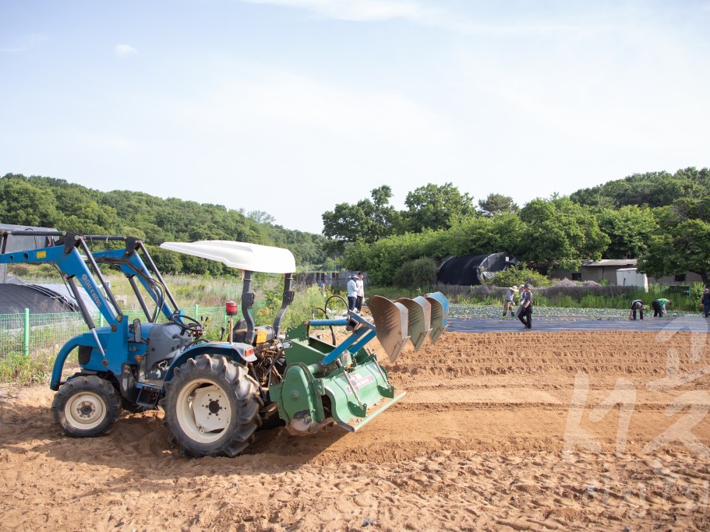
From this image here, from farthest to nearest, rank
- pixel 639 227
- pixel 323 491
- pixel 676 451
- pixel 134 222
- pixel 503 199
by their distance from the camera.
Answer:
pixel 503 199, pixel 134 222, pixel 639 227, pixel 676 451, pixel 323 491

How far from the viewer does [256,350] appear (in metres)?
5.85

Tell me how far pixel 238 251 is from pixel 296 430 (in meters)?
1.74

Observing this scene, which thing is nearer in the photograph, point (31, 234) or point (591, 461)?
point (591, 461)

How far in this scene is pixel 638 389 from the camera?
26.1ft

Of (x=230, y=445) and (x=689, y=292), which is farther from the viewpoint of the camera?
(x=689, y=292)

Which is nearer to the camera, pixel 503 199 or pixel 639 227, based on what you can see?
pixel 639 227

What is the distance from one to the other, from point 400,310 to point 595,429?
2.62 metres

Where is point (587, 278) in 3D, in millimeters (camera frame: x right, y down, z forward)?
(13296, 716, 32302)

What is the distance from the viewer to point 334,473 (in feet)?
15.9

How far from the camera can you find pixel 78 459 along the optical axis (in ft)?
17.3

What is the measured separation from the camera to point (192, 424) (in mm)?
5434

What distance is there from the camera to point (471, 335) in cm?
1376

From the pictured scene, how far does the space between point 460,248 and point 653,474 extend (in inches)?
1130

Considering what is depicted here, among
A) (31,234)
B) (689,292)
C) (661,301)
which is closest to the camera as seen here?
(31,234)

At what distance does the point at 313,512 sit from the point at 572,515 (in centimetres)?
179

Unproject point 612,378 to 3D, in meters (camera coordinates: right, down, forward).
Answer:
(4.08, 1.78, 8.95)

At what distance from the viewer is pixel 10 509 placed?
4235 mm

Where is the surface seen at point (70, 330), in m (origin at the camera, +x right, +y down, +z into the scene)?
(-4.92, 1.12, 9.59)

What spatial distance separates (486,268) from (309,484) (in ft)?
82.7

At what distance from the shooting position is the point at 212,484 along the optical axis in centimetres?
457

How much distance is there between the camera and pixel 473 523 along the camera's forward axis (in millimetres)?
3751

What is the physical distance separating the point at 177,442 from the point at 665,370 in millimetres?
7921
